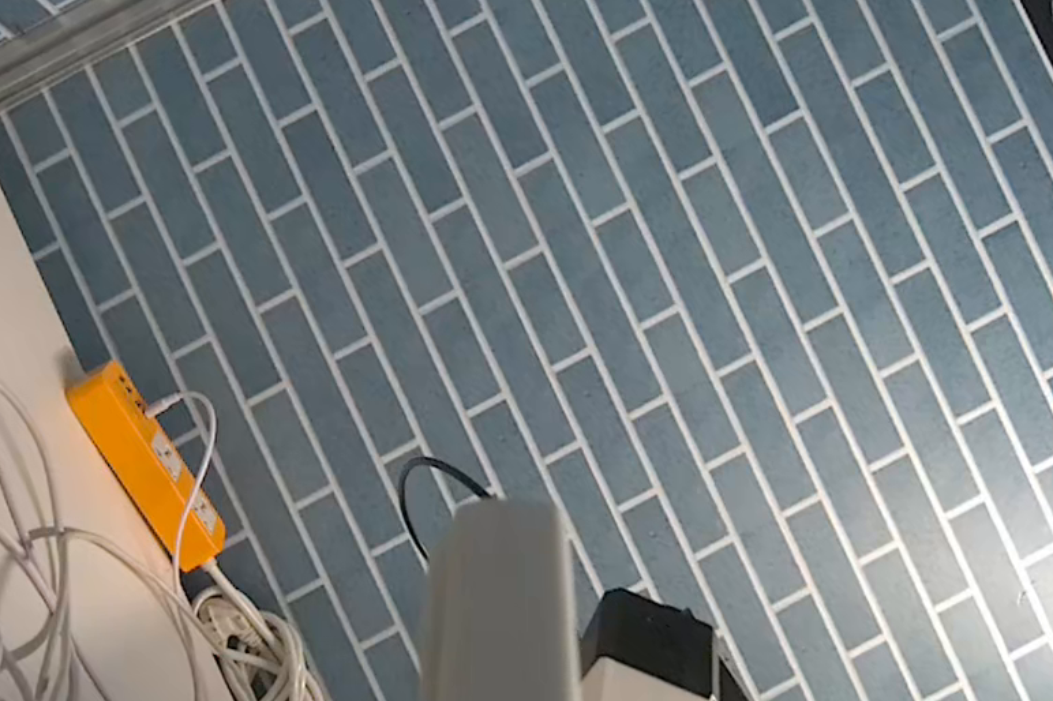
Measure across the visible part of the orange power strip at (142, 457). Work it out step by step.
True span ~ 15.8 cm
Endpoints: (88, 377), (211, 559)
Span in the image = sqrt((211 - 88)**2 + (559 - 377)**2) = 220 px
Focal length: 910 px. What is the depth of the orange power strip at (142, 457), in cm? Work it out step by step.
Depth = focal length * true span / span in the image = 910 * 15.8 / 220 = 65.4 cm
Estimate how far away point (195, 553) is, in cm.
70.2
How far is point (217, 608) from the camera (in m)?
0.723
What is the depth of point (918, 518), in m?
0.770
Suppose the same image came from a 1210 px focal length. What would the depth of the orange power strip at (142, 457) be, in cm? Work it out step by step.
Depth = focal length * true span / span in the image = 1210 * 15.8 / 220 = 86.9 cm
